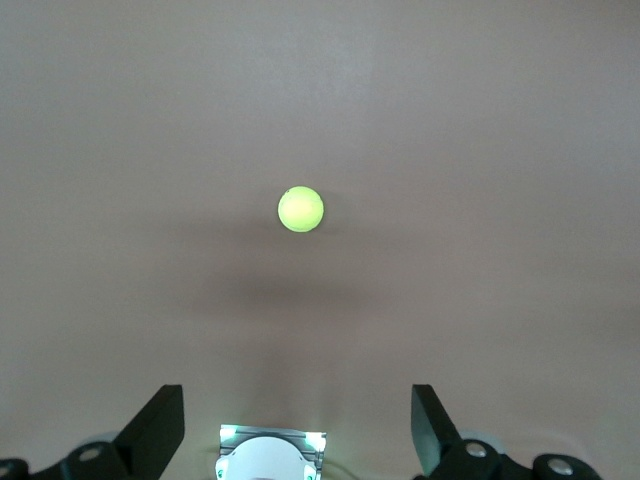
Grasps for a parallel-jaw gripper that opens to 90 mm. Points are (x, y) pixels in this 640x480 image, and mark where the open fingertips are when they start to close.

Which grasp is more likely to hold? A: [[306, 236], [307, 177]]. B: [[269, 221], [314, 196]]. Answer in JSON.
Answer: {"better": "A", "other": "finger_hits_object"}

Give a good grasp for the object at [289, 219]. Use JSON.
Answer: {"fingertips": [[272, 203], [329, 211]]}

